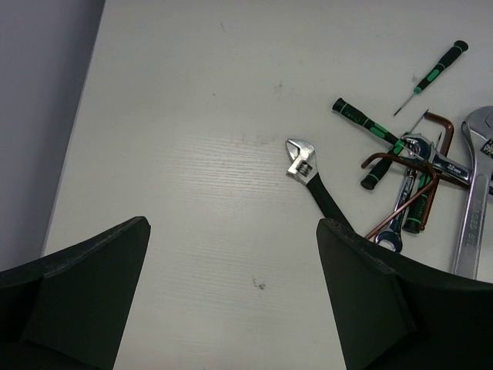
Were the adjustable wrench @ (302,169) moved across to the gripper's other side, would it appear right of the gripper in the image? No
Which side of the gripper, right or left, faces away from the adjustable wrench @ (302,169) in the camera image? Left
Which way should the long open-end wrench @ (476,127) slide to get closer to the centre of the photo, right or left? Left
